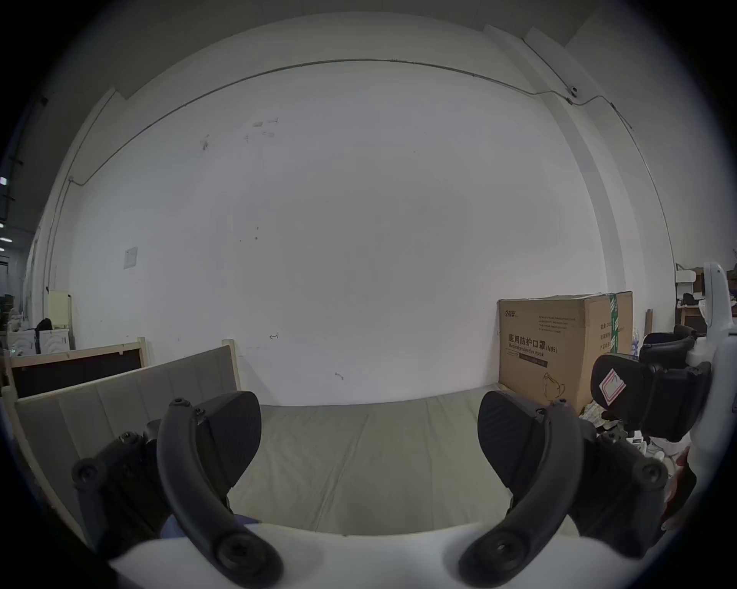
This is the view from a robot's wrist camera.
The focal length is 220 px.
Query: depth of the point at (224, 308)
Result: 1.055m
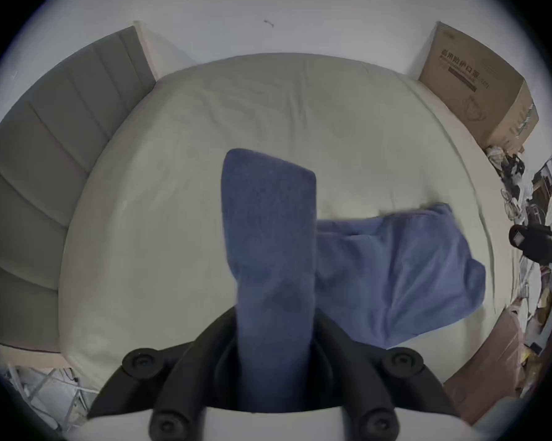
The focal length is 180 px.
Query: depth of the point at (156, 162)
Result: 0.275m
